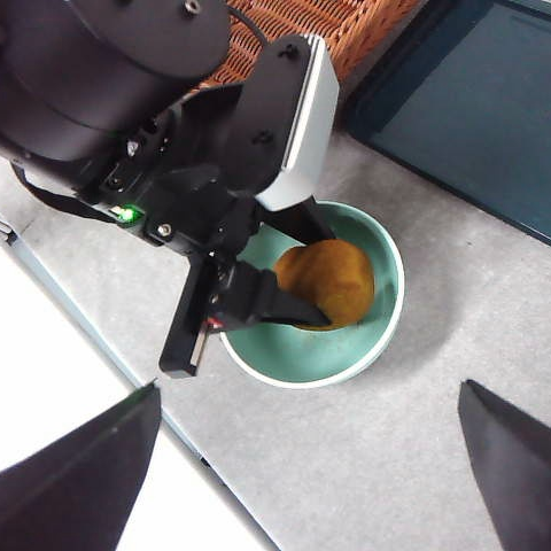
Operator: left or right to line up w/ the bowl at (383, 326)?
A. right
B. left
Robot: A.
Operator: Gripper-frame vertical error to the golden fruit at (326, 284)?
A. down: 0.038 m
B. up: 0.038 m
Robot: A.
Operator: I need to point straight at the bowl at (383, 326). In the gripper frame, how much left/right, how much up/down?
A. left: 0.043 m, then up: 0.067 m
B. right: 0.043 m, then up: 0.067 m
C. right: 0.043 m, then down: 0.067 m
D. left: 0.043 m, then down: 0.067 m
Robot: C.
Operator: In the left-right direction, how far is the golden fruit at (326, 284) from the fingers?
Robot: right: 0.009 m
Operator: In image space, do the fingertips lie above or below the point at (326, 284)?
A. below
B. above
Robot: A.
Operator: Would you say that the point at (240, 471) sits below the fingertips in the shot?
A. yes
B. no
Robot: A.
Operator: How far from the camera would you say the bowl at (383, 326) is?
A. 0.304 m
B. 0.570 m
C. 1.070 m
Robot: A.
